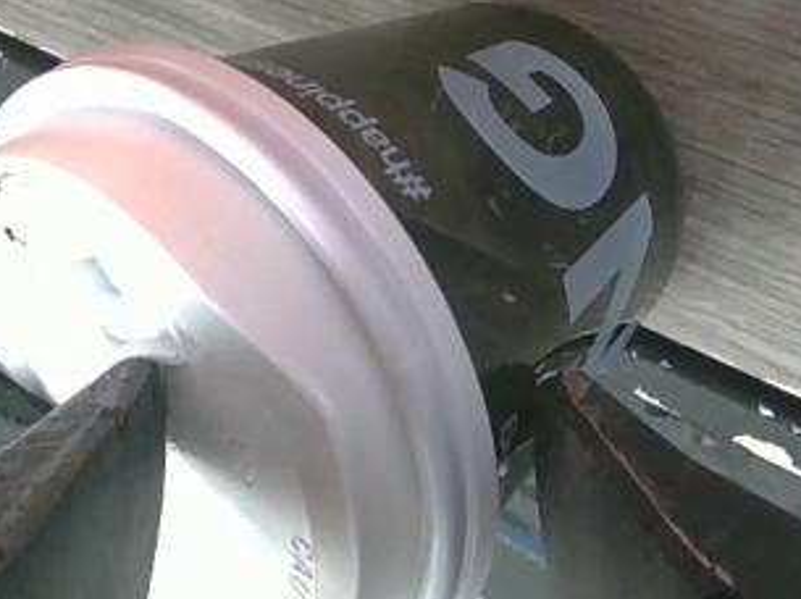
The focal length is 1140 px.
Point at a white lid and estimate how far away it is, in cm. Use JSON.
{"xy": [166, 227], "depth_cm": 13.0}
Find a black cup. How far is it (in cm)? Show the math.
Position in the image: (481, 109)
Edges: (399, 21), (623, 336)
Apparent size = √((623 − 399)² + (336 − 21)²) = 387 px
Actual size ≈ 6.1 cm
Depth = focal length × actual size ÷ apparent size = 1140 × 6.1 ÷ 387 = 18.0 cm
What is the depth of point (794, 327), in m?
0.195
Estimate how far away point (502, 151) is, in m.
0.164
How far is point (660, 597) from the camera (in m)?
0.086
